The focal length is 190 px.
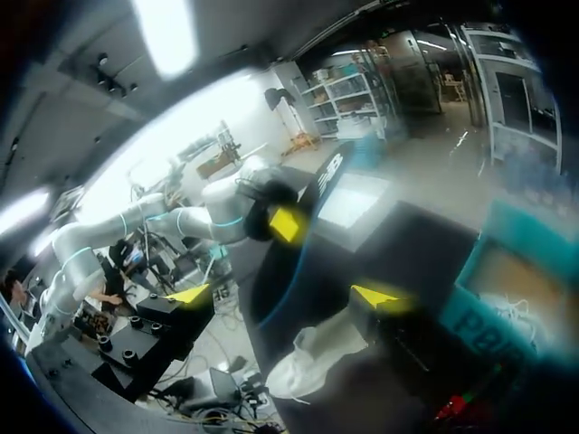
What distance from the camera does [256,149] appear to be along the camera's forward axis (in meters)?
4.51

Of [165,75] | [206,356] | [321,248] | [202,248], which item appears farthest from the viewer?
[165,75]

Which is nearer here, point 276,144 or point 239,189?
point 239,189

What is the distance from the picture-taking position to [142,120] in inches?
116.49

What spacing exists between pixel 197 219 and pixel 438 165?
2.74 meters

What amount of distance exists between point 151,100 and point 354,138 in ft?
13.94

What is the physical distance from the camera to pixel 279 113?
4404 millimetres

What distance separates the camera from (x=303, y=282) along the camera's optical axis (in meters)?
0.56

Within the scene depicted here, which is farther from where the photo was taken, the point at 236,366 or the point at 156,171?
the point at 156,171

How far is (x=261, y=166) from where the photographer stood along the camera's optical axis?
381mm

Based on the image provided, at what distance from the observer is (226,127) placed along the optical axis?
4.819 ft

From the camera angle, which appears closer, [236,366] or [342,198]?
[342,198]

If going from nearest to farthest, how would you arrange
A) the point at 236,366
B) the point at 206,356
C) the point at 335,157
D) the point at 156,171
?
the point at 335,157
the point at 236,366
the point at 206,356
the point at 156,171

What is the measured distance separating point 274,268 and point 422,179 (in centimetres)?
214.9

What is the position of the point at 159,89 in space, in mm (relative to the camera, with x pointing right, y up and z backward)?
(-2737, 2857, -2820)

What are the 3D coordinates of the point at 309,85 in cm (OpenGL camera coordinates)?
(72.6, 370.2, -431.3)

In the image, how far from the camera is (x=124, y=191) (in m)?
3.00

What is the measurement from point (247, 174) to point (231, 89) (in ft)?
15.26

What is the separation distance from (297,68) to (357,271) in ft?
18.32

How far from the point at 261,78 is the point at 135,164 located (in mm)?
3996

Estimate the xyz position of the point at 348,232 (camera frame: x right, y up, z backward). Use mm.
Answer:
(186, -39, -522)

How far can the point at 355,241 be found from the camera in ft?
1.79

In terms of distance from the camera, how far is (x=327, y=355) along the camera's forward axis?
0.29 metres
